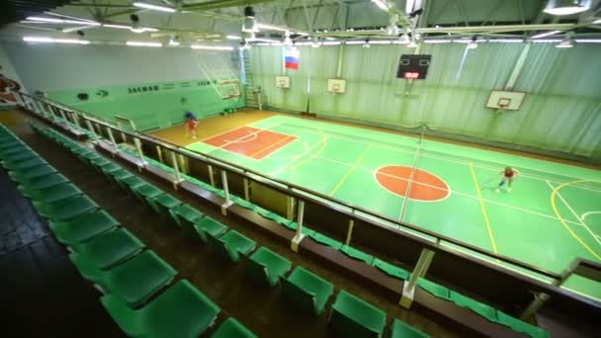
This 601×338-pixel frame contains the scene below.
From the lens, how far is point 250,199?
258 inches

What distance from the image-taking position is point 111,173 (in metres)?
4.29

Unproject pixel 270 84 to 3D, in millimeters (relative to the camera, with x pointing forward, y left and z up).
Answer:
(17844, 2541, 7122)

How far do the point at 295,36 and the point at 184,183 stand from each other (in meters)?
15.2

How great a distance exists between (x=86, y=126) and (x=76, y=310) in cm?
949

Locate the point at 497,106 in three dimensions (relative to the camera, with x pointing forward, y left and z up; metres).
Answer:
(10.96, -10.21, 3.25)

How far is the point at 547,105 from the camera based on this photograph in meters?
10.2

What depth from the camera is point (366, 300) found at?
2447mm

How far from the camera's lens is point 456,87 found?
11812 millimetres

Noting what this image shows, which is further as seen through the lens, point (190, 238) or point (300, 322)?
point (190, 238)

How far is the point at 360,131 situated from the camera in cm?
1355

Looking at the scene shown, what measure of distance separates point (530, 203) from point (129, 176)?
1161cm

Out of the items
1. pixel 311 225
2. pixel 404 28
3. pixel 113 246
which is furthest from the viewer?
pixel 404 28

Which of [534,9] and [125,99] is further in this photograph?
[125,99]

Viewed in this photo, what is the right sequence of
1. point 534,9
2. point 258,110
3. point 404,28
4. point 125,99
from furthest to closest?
point 258,110
point 125,99
point 534,9
point 404,28

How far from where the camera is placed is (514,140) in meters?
11.3

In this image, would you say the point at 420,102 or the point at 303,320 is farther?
the point at 420,102

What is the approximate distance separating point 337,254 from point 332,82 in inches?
557

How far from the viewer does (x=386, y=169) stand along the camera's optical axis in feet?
29.3

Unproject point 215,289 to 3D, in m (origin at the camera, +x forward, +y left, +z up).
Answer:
(2.52, 1.01, -1.43)

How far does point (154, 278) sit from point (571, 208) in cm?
1143

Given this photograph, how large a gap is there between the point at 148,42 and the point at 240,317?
14.1 meters

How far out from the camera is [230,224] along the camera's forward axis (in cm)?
349
